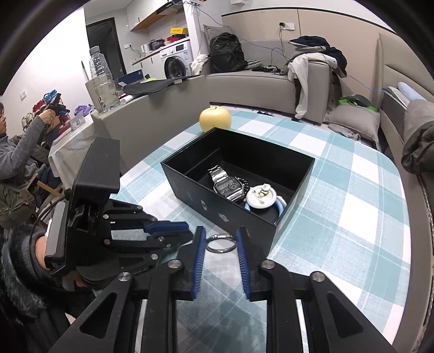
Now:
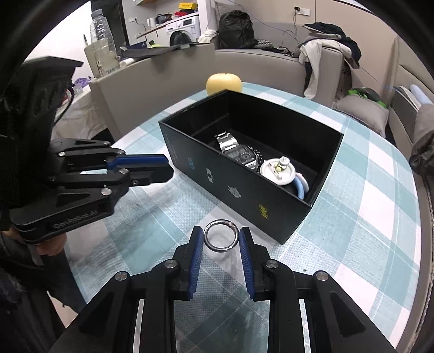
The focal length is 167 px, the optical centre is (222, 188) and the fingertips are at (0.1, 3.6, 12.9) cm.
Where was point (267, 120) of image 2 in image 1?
[252, 152]
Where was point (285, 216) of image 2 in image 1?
[262, 235]
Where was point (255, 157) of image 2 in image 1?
[242, 186]
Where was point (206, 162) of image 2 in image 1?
[200, 195]
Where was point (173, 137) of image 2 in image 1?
[173, 175]
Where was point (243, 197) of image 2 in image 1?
[230, 221]
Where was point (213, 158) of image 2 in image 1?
[205, 193]
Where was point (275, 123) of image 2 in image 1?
[259, 155]
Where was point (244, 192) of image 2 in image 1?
[230, 218]
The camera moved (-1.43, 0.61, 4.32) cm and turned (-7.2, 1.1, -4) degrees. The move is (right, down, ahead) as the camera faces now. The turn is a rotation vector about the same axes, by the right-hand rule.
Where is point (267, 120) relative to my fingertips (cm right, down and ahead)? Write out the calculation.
Match in image 1: (252, 152)
Lens distortion: too large to triangulate
Estimated depth ≈ 20.3 cm
Right of the camera ≈ 6.0 cm
Down from the camera ≈ -9.0 cm
From the fingertips = (right, down, depth) - fingertips = (6.0, -9.0, 20.3) - (0.1, 3.6, 12.9) = (5.9, -12.6, 7.4) cm
Would the fingertips close on that exact spot? no
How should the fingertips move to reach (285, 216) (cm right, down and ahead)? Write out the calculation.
Match in image 1: (262, 235)
Lens distortion: small
With the camera's turn undone = (262, 235) rotated by (7.2, -1.1, 4) degrees = (255, 215)
Parallax in x = 255 - 285 = -30 px
Pixels from centre = 255 - 222 = 33 px
Depth = (focal length · move right - pixels from centre · move ahead) / parallax = (167 · (-1.43) - 33 · 4.32) / (-30) = (-238.81 - 142.56) / (-30) = -381.37 / (-30) = 12.7 cm
Right of the camera ≈ 5.1 cm
Down from the camera ≈ 2.3 cm
From the fingertips = (right, down, depth) - fingertips = (5.1, 2.3, 12.7) - (0.1, 3.6, 12.9) = (5.0, -1.3, -0.2) cm
Would the fingertips close on that exact spot? maybe
